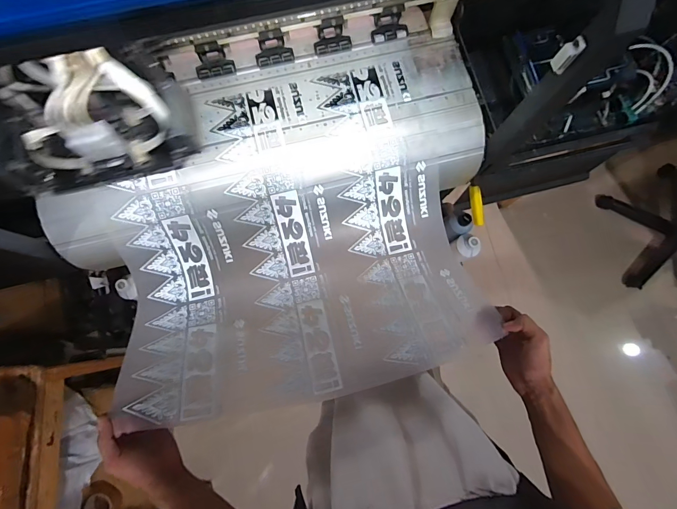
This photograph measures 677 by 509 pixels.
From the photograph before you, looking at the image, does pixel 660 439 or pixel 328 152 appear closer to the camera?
pixel 328 152

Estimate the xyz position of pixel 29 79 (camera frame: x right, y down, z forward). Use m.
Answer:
(-0.442, -0.250, 0.491)

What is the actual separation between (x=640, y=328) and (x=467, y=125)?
5.218 feet

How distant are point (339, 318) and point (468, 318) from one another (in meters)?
0.216

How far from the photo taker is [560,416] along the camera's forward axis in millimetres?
477

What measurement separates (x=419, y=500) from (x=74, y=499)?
51.26 inches

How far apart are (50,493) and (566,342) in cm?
201.7

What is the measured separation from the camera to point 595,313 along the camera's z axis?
166.2cm

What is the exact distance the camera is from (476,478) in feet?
1.027

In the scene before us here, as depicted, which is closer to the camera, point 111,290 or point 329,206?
point 329,206

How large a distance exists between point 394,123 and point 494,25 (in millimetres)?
405

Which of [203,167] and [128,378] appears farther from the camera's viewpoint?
[203,167]

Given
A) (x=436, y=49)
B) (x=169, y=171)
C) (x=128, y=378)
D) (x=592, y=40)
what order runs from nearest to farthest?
(x=592, y=40)
(x=128, y=378)
(x=169, y=171)
(x=436, y=49)

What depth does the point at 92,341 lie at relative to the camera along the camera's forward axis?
116.6cm

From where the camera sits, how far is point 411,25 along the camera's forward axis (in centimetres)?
66.1

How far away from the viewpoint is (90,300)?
44.67 inches

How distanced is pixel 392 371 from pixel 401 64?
0.545m

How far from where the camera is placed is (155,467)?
485 mm

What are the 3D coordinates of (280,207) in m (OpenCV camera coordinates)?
(-0.106, -0.086, 0.638)

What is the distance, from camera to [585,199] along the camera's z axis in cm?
166.0

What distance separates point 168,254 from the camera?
25.34 inches

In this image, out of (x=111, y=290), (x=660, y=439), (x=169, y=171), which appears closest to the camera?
(x=169, y=171)

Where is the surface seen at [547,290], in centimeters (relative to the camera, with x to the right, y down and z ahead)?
(100.5, 17.3, 170.8)
